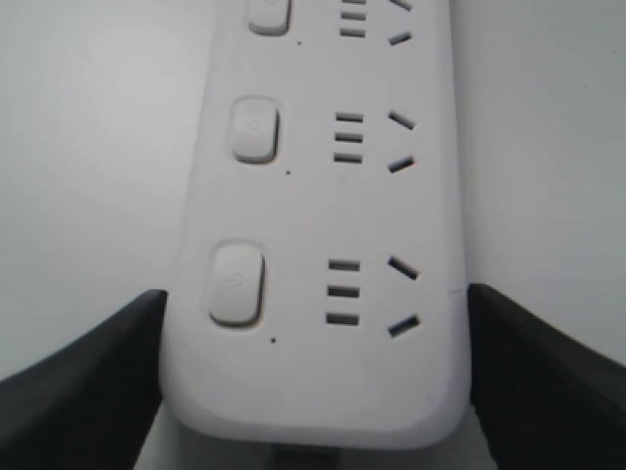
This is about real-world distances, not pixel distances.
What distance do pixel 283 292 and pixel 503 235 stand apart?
7.9cm

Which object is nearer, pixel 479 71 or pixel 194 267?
pixel 194 267

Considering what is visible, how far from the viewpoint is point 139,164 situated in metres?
0.155

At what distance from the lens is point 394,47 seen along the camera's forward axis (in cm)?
14.0

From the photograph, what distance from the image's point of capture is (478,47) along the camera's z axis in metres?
0.179

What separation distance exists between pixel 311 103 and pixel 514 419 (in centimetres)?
8.8

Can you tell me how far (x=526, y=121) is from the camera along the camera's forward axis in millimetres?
168

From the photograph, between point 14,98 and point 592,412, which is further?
point 14,98

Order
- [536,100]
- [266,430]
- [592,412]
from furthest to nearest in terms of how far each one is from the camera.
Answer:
[536,100]
[266,430]
[592,412]

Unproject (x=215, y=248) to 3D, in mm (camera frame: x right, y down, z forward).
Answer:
(-23, 8, 114)

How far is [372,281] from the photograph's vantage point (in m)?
0.113

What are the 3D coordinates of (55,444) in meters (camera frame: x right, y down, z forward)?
(-0.038, 0.034, 0.072)

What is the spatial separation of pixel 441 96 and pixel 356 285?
0.060 metres

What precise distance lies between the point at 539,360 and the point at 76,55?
0.550 feet

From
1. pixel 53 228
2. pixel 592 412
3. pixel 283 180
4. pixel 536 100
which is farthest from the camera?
pixel 536 100

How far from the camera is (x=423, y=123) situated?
0.131 meters

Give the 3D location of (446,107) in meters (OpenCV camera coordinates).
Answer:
(0.038, -0.029, 0.134)

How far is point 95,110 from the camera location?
16.1 centimetres

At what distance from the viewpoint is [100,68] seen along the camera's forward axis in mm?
167

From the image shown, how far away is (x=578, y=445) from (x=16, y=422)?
85 mm

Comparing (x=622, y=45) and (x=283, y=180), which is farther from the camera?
(x=622, y=45)

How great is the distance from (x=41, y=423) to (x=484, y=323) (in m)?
0.086

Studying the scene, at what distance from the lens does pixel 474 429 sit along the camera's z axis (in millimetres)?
130
